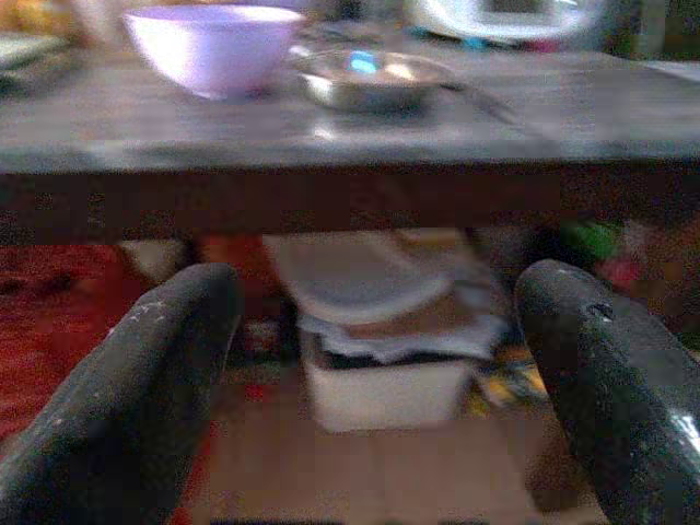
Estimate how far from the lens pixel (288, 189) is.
The camera is 29 centimeters from pixel (288, 189).
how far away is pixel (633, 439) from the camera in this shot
About 6 centimeters.
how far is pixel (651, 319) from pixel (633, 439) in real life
Around 2 centimeters, point to point.
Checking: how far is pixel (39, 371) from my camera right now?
That's 42 centimeters.
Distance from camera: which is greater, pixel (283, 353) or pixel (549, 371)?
Pixel (283, 353) is farther.
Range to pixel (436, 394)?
About 83 centimeters.
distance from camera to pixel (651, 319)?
The depth is 7 centimeters.
